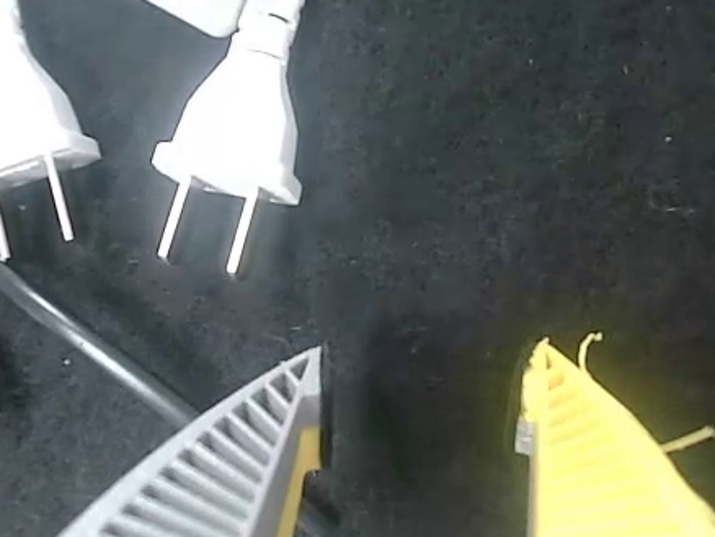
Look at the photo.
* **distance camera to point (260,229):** 136 mm
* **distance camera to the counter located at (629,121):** 123 mm
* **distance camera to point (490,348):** 128 mm
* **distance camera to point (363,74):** 133 mm
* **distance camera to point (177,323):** 141 mm
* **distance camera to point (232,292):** 139 mm
